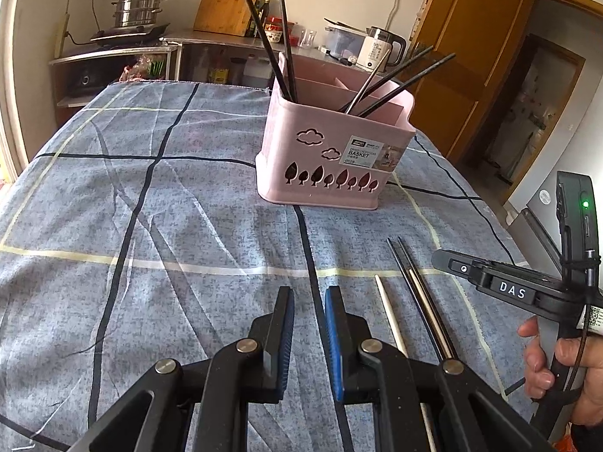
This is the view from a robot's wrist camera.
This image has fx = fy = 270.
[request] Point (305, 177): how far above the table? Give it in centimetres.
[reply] 2.6
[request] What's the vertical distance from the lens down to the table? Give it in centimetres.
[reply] 17.9
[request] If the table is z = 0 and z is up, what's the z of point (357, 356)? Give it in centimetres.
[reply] 10.4
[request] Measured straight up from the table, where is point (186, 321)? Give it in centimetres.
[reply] 0.0
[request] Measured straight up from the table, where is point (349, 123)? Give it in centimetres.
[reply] 9.6
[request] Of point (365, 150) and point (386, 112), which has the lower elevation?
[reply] point (365, 150)
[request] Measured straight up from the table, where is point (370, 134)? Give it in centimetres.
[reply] 9.0
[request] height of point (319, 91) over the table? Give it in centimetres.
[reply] 10.8
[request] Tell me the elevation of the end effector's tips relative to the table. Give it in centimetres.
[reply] 6.7
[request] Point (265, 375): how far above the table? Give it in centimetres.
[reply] 9.8
